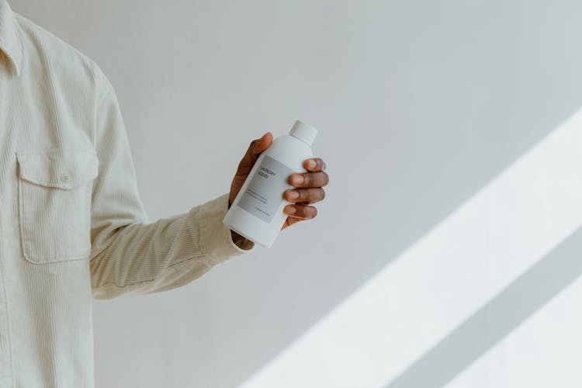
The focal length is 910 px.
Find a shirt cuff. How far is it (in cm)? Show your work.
Location: (217, 232)
Edge pixels: (209, 201), (224, 260)
Size in pixels = √((224 − 209)² + (260 − 201)²) = 61 px
Physical size ≈ 9.5 cm
Distance = focal length × physical size ÷ size in pixels = 910 × 9.5 ÷ 61 = 141.7 cm
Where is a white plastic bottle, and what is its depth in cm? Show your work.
Location: (269, 187)
Edge pixels: (244, 237), (303, 123)
Size in pixels = √((303 − 244)² + (237 − 123)²) = 128 px
Physical size ≈ 18.8 cm
Distance = focal length × physical size ÷ size in pixels = 910 × 18.8 ÷ 128 = 133.7 cm
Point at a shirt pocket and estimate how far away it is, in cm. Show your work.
Location: (55, 204)
Edge pixels: (52, 261), (58, 149)
Size in pixels = √((58 − 52)² + (261 − 149)²) = 112 px
Physical size ≈ 17.3 cm
Distance = focal length × physical size ÷ size in pixels = 910 × 17.3 ÷ 112 = 140.6 cm
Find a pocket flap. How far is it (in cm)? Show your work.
Location: (58, 168)
Edge pixels: (19, 168), (97, 168)
Size in pixels = 97 − 19 = 78 px
Physical size ≈ 12.1 cm
Distance = focal length × physical size ÷ size in pixels = 910 × 12.1 ÷ 78 = 141.2 cm
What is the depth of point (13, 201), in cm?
136.4
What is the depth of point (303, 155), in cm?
136.9
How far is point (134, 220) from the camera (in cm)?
152.3
